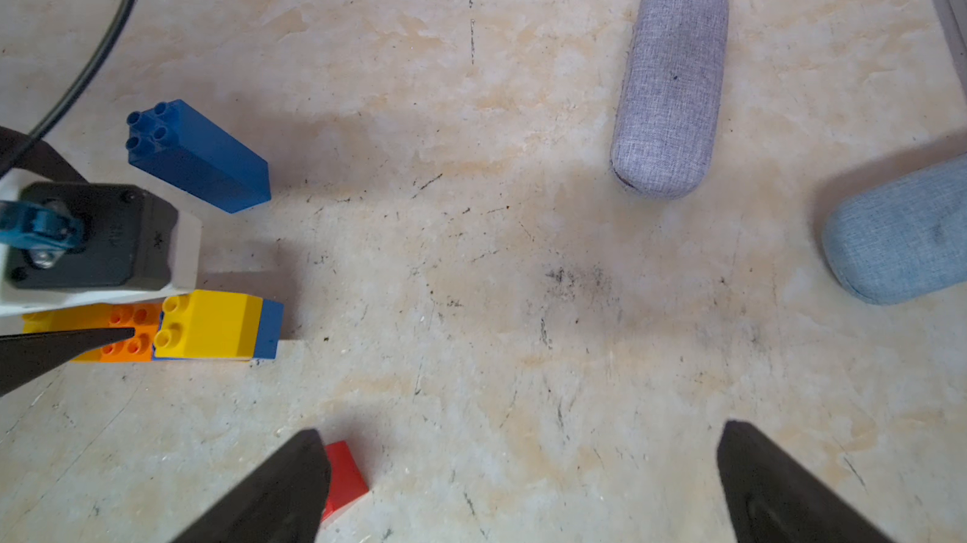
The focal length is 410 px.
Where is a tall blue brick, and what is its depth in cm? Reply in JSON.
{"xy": [180, 145], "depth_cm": 23.8}
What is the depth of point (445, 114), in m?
0.32
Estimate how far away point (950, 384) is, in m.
0.23
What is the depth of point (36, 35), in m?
0.39
